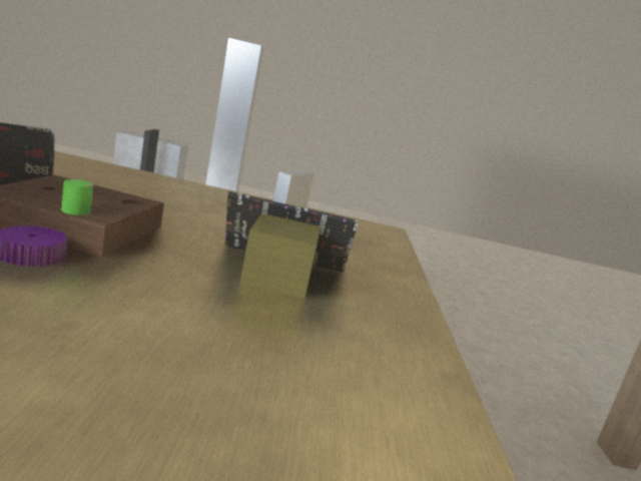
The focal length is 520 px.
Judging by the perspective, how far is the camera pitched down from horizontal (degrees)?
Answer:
16°
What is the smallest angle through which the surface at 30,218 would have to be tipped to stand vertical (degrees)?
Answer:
0°
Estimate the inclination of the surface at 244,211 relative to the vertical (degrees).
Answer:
28°
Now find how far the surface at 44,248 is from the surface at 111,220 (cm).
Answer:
7 cm
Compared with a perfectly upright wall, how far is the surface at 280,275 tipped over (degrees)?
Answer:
0°
